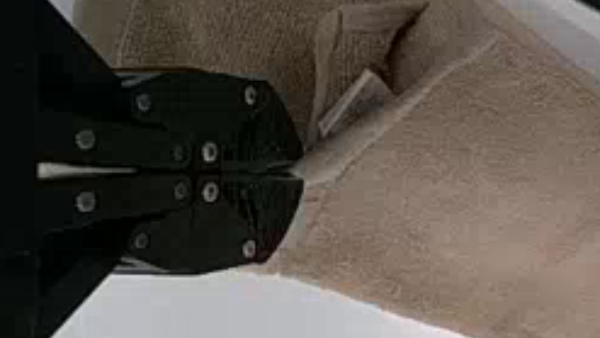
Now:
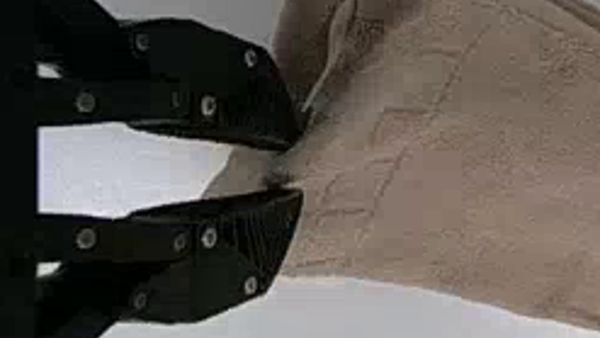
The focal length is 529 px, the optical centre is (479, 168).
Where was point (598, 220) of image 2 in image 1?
[361, 176]
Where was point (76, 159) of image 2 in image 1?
out of view
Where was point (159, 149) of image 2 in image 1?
out of view
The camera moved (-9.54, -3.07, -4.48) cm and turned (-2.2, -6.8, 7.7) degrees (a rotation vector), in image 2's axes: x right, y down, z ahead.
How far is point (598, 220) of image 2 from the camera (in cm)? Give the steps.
Same point in image 1: (361, 176)
Lens distortion: small
Corrected for the turn = (361, 176) rotated by (2.2, 6.8, -7.7) degrees = (426, 167)
Disparity in x = 426 - 598 = -172 px
Pixels from centre = 426 - 479 = -53 px
Depth = (focal length × move right - pixels from centre × move ahead) / disparity = (529 × (-9.54) - (-53) × (-4.48)) / (-172) = (-5046.66 - 237.44) / (-172) = -5284.1 / (-172) = 30.7 cm
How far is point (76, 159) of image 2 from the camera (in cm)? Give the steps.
Same point in image 1: out of view, so can't triangulate
Estimated depth ≈ 24.8 cm
